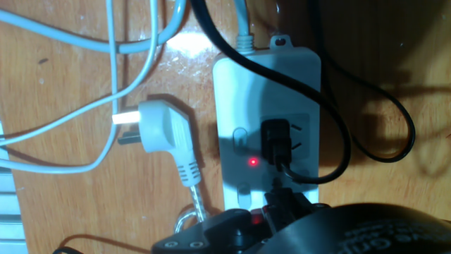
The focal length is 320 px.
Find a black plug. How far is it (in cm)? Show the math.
Location: (276, 140)
Edge pixels: (261, 145), (291, 144)
Apparent size = √((291 − 261)² + (145 − 144)²) = 30 px
True size ≈ 2.0 cm
Depth = focal length × true size / apparent size = 320 × 2.0 / 30 = 21.3 cm
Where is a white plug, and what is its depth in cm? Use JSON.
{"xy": [163, 135], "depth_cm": 21.3}
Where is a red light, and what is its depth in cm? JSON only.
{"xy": [252, 161], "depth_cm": 22.3}
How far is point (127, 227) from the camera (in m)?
0.27
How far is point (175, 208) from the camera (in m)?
0.27
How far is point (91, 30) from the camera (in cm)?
22.1
